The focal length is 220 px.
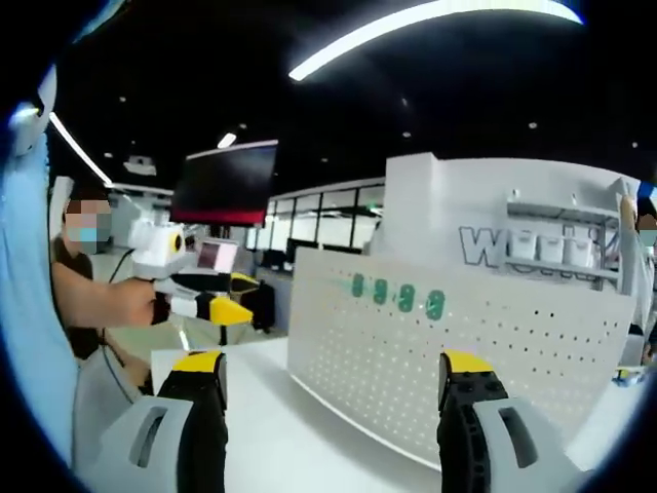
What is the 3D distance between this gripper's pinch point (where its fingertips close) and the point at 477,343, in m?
0.23

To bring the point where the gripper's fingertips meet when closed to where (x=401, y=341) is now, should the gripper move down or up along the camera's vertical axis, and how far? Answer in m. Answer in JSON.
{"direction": "down", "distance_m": 0.088}

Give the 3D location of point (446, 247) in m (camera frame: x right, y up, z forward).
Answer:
(1.444, 0.095, 2.502)

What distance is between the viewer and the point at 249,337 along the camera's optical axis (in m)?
2.38

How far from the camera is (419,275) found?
31.5 centimetres

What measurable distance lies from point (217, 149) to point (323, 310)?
83.7cm

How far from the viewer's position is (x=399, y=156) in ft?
9.16

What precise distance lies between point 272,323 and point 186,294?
8.790 ft

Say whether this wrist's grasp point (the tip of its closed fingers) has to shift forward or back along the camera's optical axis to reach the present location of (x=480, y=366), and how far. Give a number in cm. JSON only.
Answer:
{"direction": "back", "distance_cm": 5.8}

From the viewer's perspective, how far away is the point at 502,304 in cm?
21.6

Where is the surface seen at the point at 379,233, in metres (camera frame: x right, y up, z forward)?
(0.645, 0.287, 2.940)

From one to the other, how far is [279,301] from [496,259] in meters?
2.71

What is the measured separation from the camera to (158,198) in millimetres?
3732

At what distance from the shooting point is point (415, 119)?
201.7 cm

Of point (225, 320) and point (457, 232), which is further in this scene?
point (457, 232)

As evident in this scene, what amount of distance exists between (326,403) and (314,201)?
15.082 feet

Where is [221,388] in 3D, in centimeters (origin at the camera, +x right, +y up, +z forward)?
(-5.1, -6.1, 7.6)

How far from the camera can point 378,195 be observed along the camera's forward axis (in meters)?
3.86

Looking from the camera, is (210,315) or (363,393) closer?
(210,315)

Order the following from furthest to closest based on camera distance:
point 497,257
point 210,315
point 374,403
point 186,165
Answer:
point 497,257 > point 186,165 > point 374,403 > point 210,315

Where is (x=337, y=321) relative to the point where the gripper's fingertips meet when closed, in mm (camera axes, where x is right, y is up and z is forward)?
(-1, -84, 308)

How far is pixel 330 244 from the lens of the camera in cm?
443.1

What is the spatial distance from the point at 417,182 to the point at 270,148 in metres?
2.37

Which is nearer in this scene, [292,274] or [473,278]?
[473,278]

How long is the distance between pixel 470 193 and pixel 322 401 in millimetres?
2784

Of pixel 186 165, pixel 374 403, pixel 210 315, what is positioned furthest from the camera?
pixel 186 165

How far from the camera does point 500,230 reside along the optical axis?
78.63 inches
